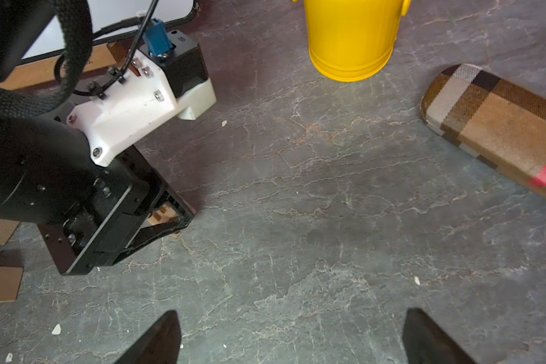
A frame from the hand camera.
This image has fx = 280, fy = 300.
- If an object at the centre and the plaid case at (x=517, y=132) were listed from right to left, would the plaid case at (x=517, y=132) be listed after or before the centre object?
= before
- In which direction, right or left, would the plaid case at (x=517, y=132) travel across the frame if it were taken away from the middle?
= right
